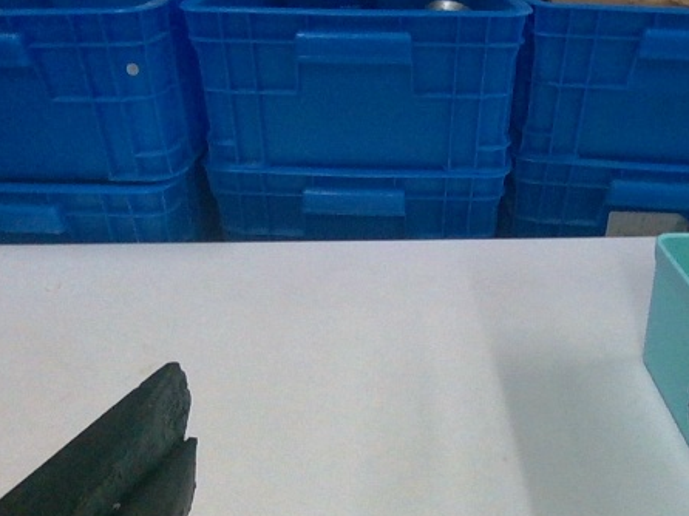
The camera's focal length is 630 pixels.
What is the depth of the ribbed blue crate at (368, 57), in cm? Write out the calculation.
Real size: about 28.8 cm
Opposite edges: (199, 55), (514, 60)
Size in the image = sqrt((514 - 199)^2 + (60 - 55)^2) = 315 px
Depth = focal length * real size / size in the image = 630 * 28.8 / 315 = 57.6 cm
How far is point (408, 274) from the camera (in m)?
0.562
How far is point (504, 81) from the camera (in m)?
0.585
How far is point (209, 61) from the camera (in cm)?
57.4
